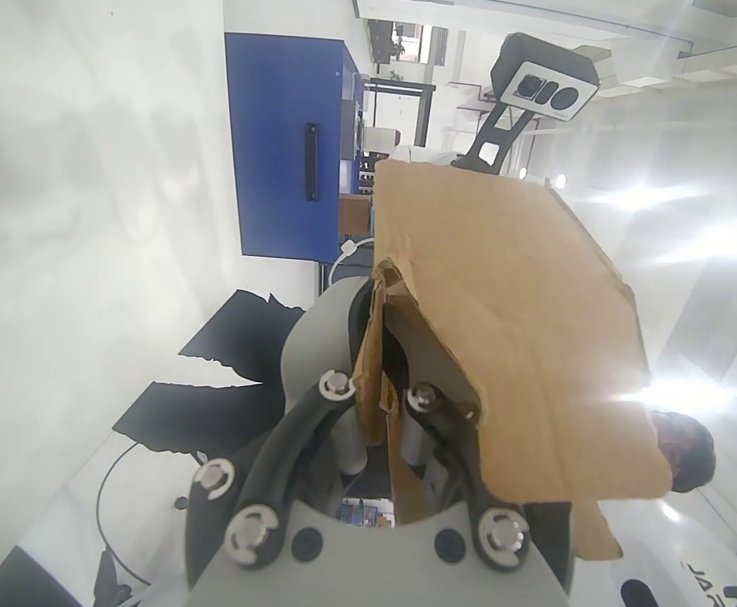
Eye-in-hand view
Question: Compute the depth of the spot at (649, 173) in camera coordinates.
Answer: 4.289 m.

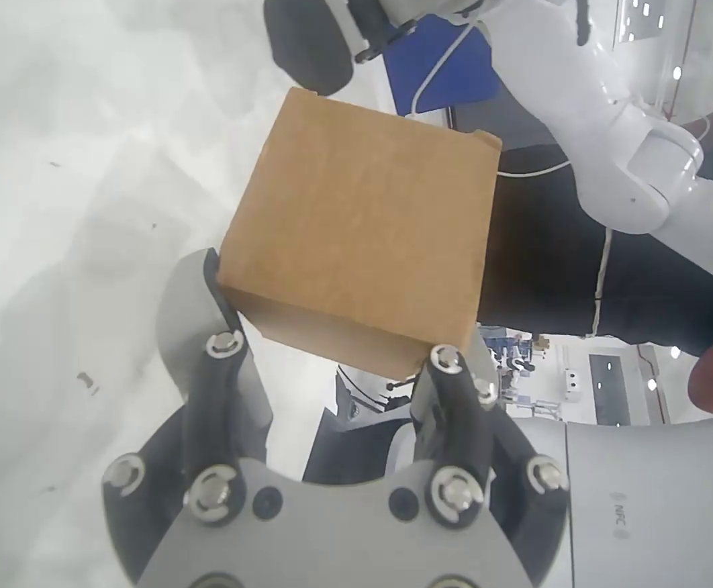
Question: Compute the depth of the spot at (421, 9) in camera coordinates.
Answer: 0.167 m.

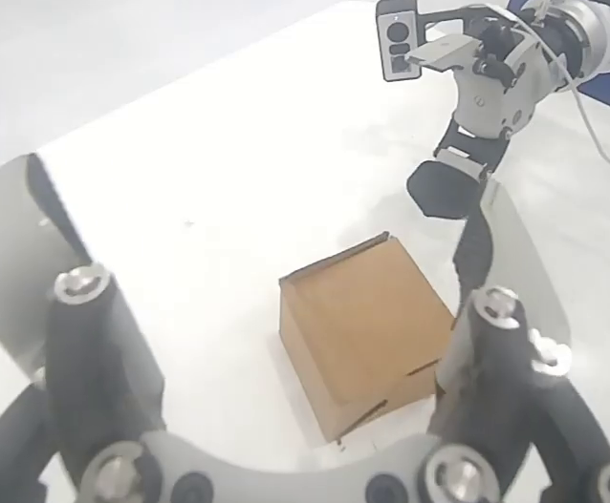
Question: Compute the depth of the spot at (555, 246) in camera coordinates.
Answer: 0.407 m.

